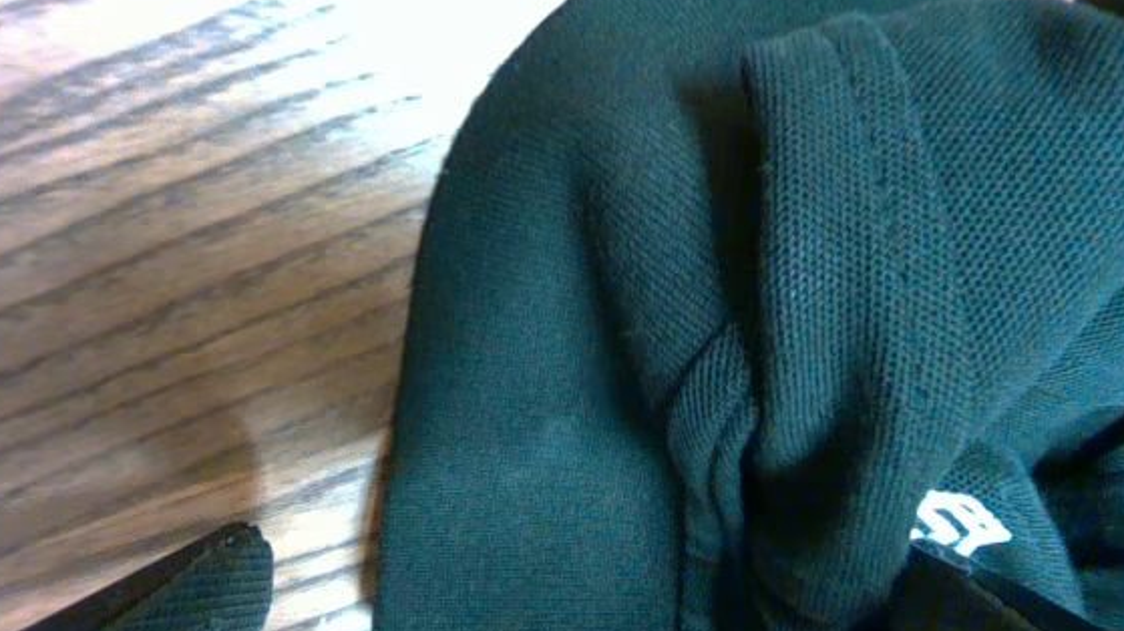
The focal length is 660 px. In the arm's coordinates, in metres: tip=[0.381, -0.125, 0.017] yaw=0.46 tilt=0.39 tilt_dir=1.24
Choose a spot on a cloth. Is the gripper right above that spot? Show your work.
Cloth: at (821, 280)
Spot straight below the gripper: (559, 525)
Gap right in the picture ≈ 0.021 m
Gap up in the picture ≈ 0.043 m
Picture right, in the arm's axes = (cos(yaw), sin(yaw)) = (cos(0.46), sin(0.46)) = (0.896, 0.444)
Picture up, in the arm's axes = (-sin(yaw), cos(yaw)) = (-0.444, 0.896)
Move = gap right * picture right + gap up * picture up = 0.021 * (0.896, 0.444) + 0.043 * (-0.444, 0.896) = (0.000, 0.048) m
Target = tip + move = (0.381, -0.125) + (0.000, 0.048) = (0.381, -0.077) m
Distance to move = sqrt(0.000^2 + 0.048^2) = 0.048 m
Lined up (within 0.02 m)? 0.048 >= 0.02, so no
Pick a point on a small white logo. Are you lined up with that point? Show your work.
Small white logo: at (956, 523)
Spot straight below the gripper: (559, 525)
Gap right in the picture ≈ 0.052 m
Gap up in the picture ≈ 0.008 m
Picture right, in the arm's axes = (cos(yaw), sin(yaw)) = (cos(0.46), sin(0.46)) = (0.896, 0.444)
Picture up, in the arm's axes = (-sin(yaw), cos(yaw)) = (-0.444, 0.896)
Move = gap right * picture right + gap up * picture up = 0.052 * (0.896, 0.444) + 0.008 * (-0.444, 0.896) = (0.043, 0.030) m
Target = tip + move = (0.381, -0.125) + (0.043, 0.030) = (0.424, -0.095) m
Distance to move = sqrt(0.043^2 + 0.030^2) = 0.052 m
Lined up (within 0.02 m)? 0.052 >= 0.02, so no
